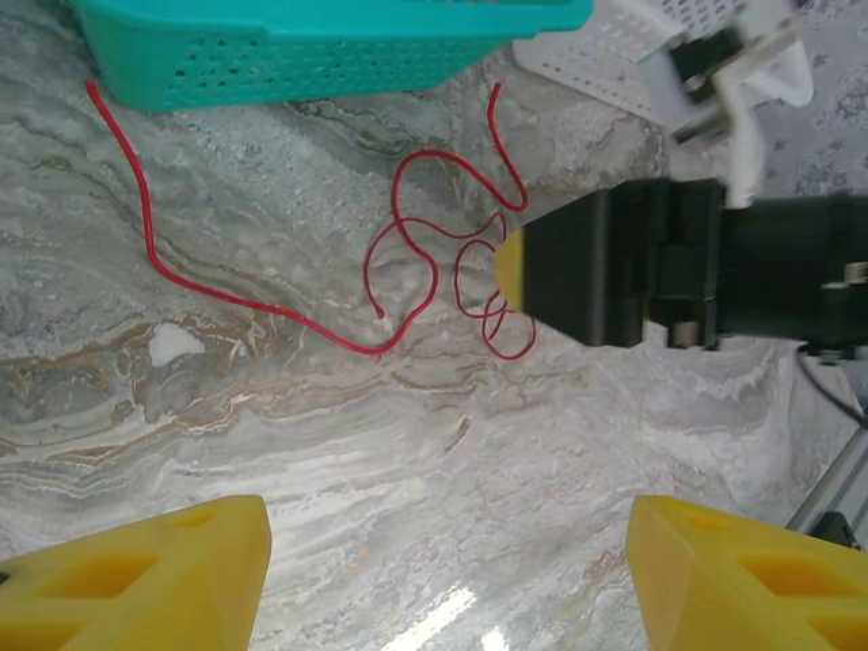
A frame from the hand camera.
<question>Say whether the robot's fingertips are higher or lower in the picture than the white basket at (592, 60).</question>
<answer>lower</answer>
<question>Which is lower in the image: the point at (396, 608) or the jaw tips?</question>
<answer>the point at (396, 608)</answer>
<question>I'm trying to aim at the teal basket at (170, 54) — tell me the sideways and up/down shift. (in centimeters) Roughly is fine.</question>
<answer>left by 10cm, up by 8cm</answer>
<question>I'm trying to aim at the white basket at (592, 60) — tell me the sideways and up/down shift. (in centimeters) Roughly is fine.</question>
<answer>right by 10cm, up by 8cm</answer>
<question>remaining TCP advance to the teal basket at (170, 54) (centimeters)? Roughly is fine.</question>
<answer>15cm</answer>
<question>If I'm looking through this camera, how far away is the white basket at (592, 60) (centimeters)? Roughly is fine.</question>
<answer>38cm</answer>
